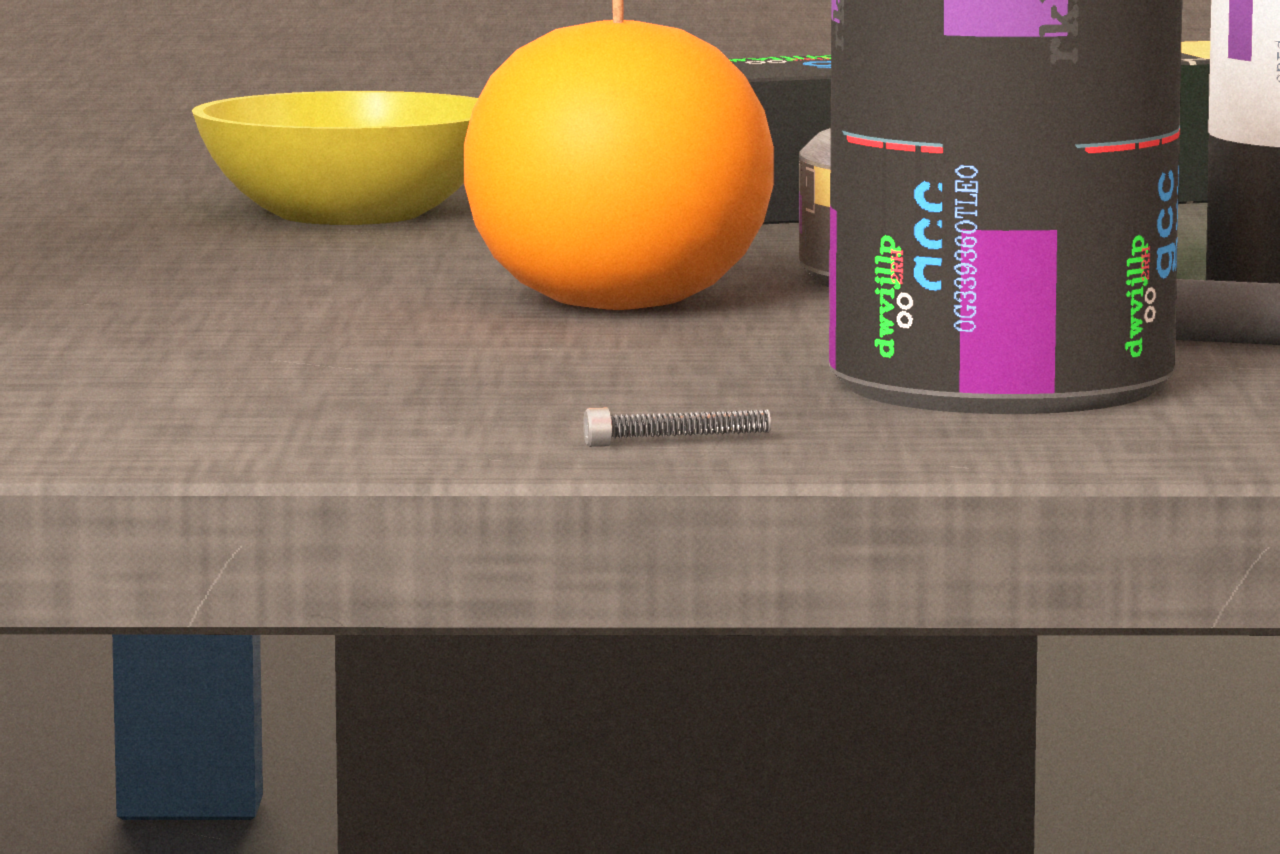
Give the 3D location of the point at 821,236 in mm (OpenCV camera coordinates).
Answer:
(44, -46, 1122)

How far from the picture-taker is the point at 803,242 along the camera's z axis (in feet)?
3.720

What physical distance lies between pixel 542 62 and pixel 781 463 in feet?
0.626

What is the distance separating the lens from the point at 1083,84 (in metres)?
0.951

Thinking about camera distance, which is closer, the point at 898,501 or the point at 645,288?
the point at 898,501

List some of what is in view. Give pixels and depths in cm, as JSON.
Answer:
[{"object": "bolt", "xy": [670, 424], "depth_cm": 93.1}]

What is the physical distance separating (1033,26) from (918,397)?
8.2 centimetres

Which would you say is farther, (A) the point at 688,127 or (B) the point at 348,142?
(B) the point at 348,142

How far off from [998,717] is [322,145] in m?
1.696

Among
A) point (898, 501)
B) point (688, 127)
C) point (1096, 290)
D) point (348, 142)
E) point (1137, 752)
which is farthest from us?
point (1137, 752)

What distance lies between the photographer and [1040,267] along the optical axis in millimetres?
956

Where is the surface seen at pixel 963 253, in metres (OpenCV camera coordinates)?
(0.067, -0.036, 0.956)

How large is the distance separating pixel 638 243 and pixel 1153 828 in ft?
8.414

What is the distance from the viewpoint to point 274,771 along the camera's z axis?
374.3cm

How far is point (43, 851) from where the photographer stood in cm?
351.5

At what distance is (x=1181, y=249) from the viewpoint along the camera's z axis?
3.903 feet

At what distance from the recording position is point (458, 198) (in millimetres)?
1284

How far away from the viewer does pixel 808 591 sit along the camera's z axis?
89.6 centimetres
